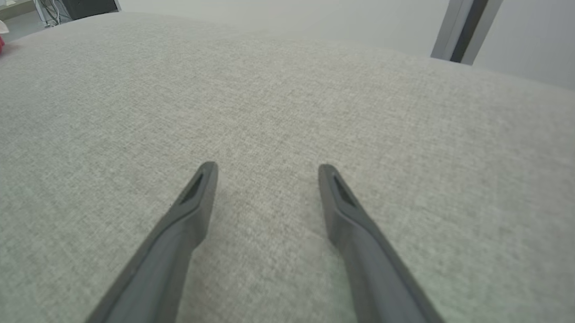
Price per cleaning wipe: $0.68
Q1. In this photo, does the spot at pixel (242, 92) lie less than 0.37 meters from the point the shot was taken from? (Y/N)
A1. Y

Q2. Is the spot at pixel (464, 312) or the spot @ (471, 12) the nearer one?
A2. The spot at pixel (464, 312)

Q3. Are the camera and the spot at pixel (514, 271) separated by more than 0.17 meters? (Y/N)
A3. N

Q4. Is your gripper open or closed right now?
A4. It's open, with a clear gap between the two fingers.

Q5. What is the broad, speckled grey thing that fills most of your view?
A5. A flat tabletop-like surface

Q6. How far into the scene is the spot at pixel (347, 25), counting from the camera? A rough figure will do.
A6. 0.52 meters

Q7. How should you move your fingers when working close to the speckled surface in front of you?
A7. Come down slowly and stop at light contact, so the fingertips don't press into or scrape the surface.

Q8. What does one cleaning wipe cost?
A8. $0.68

